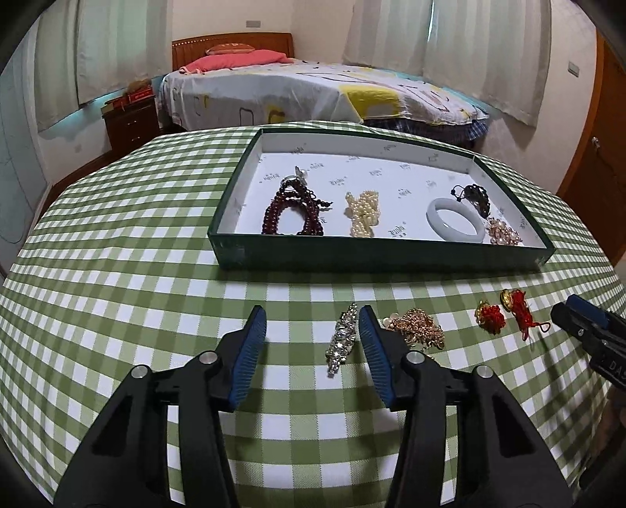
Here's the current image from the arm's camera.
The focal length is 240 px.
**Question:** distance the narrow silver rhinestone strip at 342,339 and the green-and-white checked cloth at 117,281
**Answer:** 18.0 centimeters

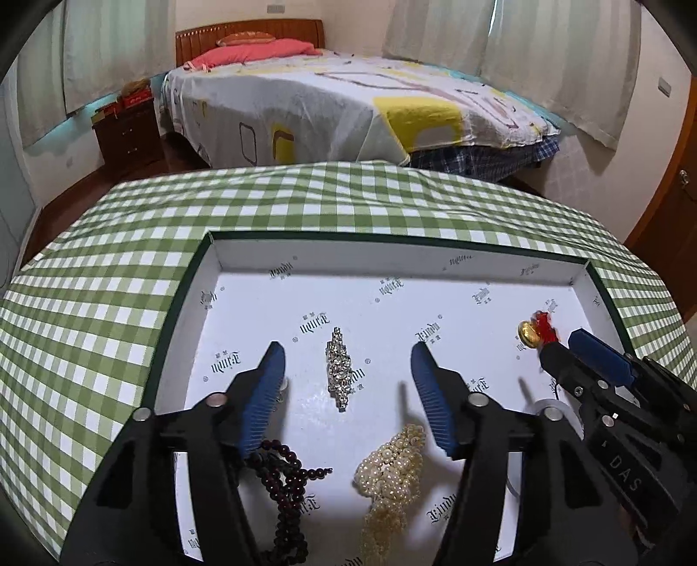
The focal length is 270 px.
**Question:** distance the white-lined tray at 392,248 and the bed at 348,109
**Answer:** 27.6 centimeters

